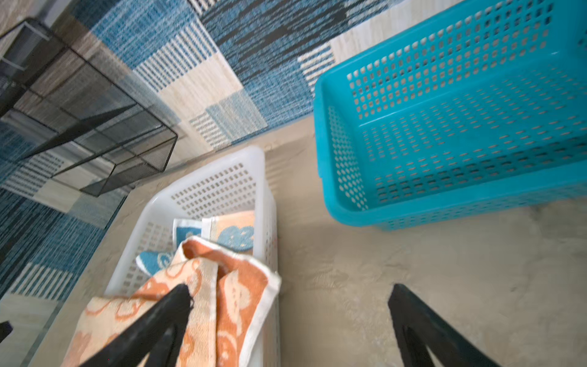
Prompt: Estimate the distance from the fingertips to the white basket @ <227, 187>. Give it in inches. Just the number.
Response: 12.0

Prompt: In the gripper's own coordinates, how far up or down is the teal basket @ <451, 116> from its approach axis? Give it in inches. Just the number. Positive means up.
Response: 1.2

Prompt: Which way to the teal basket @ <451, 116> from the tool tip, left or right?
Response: right

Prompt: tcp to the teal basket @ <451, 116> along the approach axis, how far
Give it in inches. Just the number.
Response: 9.7

